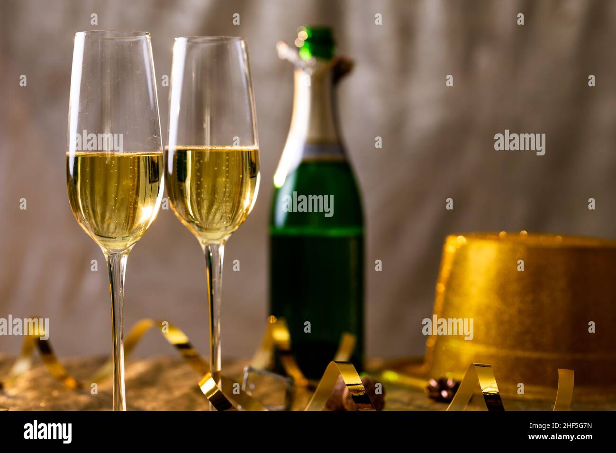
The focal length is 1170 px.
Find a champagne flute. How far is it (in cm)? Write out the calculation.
Pixel: (116, 157)
Edge pixels: (113, 34), (119, 410)
Size in the image = sqrt((119 - 113)^2 + (410 - 34)^2) = 376 px
Physical size: about 23.5 cm
Depth = focal length * physical size / size in the image = 1170 * 23.5 / 376 = 73.1 cm
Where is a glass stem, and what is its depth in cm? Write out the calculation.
Pixel: (118, 325)
Edge pixels: (116, 253), (119, 410)
Size in the image = sqrt((119 - 116)^2 + (410 - 253)^2) = 157 px
Physical size: about 10.0 cm
Depth = focal length * physical size / size in the image = 1170 * 10.0 / 157 = 74.5 cm
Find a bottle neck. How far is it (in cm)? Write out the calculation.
Pixel: (311, 121)
Edge pixels: (279, 186), (323, 62)
Size in the image = sqrt((323 - 279)^2 + (186 - 62)^2) = 132 px
Physical size: about 11.5 cm
Depth = focal length * physical size / size in the image = 1170 * 11.5 / 132 = 101.9 cm
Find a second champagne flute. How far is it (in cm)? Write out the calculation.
Pixel: (211, 153)
Edge pixels: (211, 36), (217, 381)
Size in the image = sqrt((217 - 211)^2 + (381 - 36)^2) = 345 px
Physical size: about 23.0 cm
Depth = focal length * physical size / size in the image = 1170 * 23.0 / 345 = 78.0 cm
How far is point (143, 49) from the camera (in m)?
0.73
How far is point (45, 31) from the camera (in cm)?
137.4
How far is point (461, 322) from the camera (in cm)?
90.5
